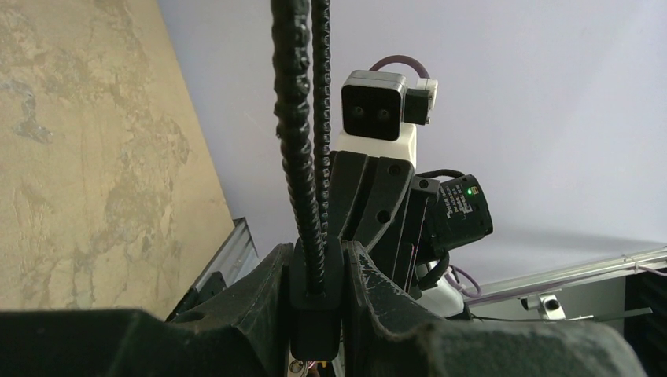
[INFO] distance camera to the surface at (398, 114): 8.9 in
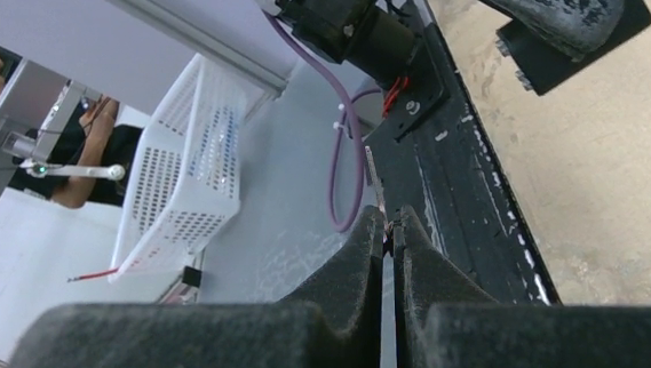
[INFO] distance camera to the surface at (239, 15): 30.1 in
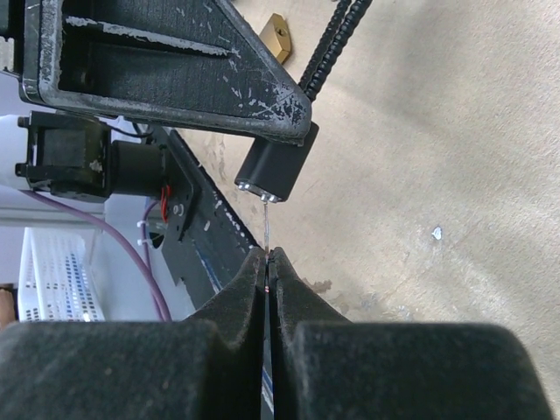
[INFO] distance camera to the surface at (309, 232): 10.0 in
